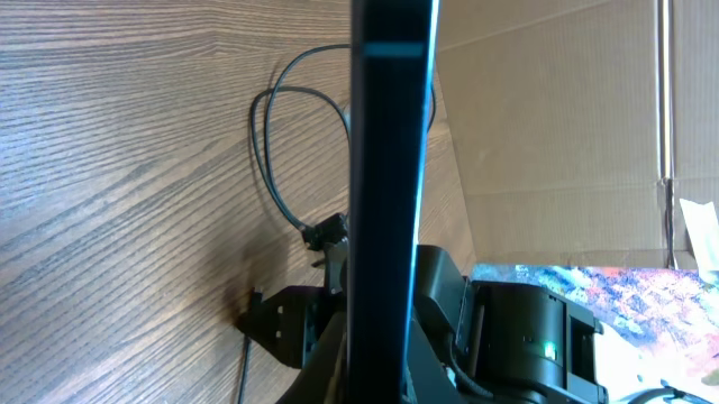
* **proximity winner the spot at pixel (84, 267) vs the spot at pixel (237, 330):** The spot at pixel (84, 267).
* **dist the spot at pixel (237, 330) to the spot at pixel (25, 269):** 18.2 cm.
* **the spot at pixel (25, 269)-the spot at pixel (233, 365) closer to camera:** The spot at pixel (25, 269).
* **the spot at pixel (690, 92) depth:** 70.3 cm.
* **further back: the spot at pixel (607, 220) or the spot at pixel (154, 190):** The spot at pixel (607, 220).
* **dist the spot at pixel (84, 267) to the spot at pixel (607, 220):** 99.0 cm.
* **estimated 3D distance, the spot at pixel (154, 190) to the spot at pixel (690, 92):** 92.9 cm.
